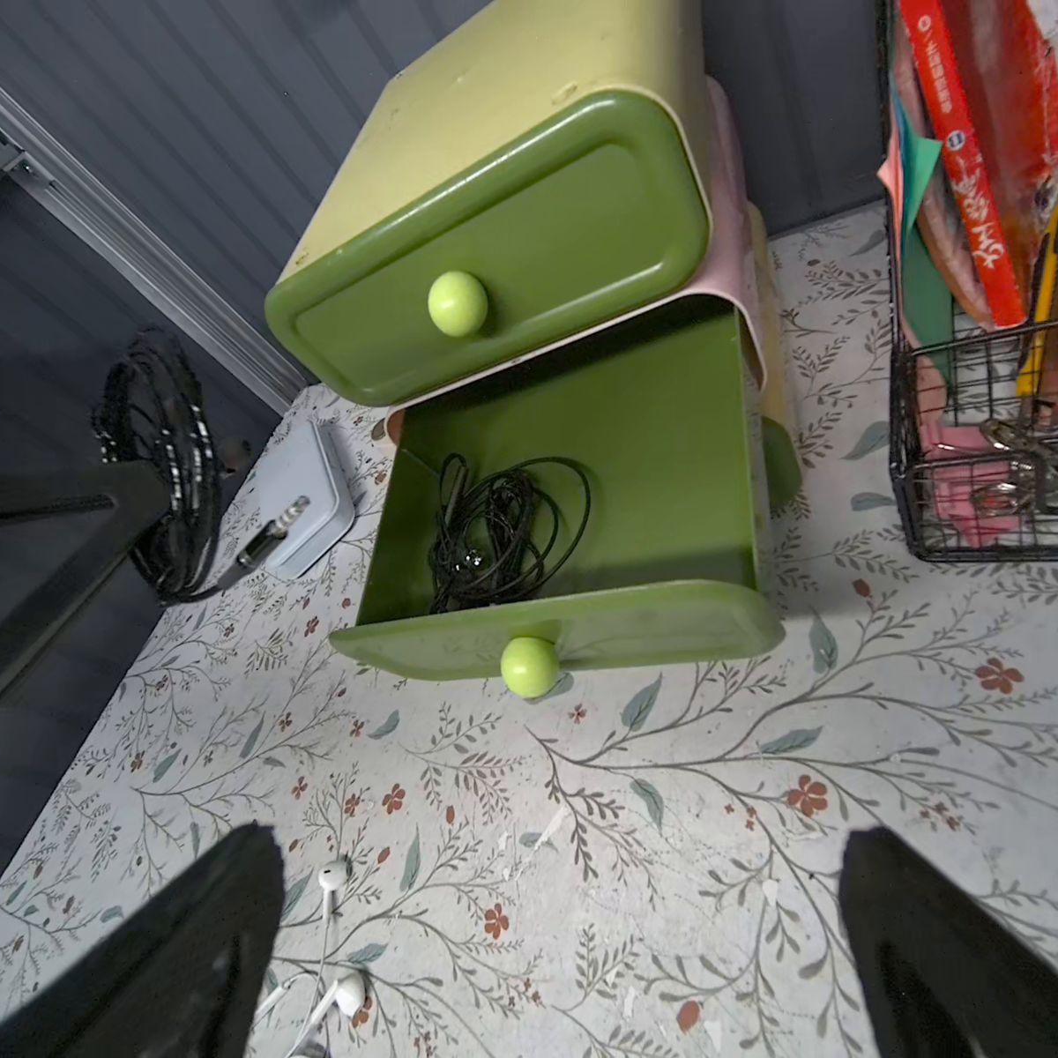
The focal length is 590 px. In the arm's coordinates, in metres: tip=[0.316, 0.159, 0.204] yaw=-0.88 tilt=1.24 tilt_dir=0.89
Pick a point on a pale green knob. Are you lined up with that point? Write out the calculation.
Pale green knob: pixel (454, 295)
Going straight down, the gripper lands at: (824, 991)
Offset right in the image ~ -0.049 m
Offset up in the image ~ 0.194 m
Image right, in the arm's axes = (cos(yaw), sin(yaw)) = (cos(-0.88), sin(-0.88)) = (0.637, -0.771)
Image up, in the arm's axes = (-sin(yaw), cos(yaw)) = (0.771, 0.637)
Move = offset right * image right + offset up * image up = -0.049 * (0.637, -0.771) + 0.194 * (0.771, 0.637) = (0.118, 0.161) m
New position = tip + move = (0.316, 0.159) + (0.118, 0.161) = (0.434, 0.320) m
Length of the move = sqrt(0.118**2 + 0.161**2) = 0.200 m
Lined up (within 0.02 m)? 0.200 >= 0.02, so no
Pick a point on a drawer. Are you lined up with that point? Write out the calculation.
Drawer: pixel (577, 226)
Going straight down, the gripper lands at: (824, 991)
Offset right in the image ~ 0.005 m, after correcting for the viewing angle (in raw pixels, the point is left of the landing spot)
Offset up in the image ~ 0.198 m
Image right, in the arm's axes = (cos(yaw), sin(yaw)) = (cos(-0.88), sin(-0.88)) = (0.637, -0.771)
Image up, in the arm's axes = (-sin(yaw), cos(yaw)) = (0.771, 0.637)
Move = offset right * image right + offset up * image up = 0.005 * (0.637, -0.771) + 0.198 * (0.771, 0.637) = (0.156, 0.122) m
New position = tip + move = (0.316, 0.159) + (0.156, 0.122) = (0.472, 0.281) m
Length of the move = sqrt(0.156**2 + 0.122**2) = 0.198 m
Lined up (within 0.02 m)? 0.198 >= 0.02, so no
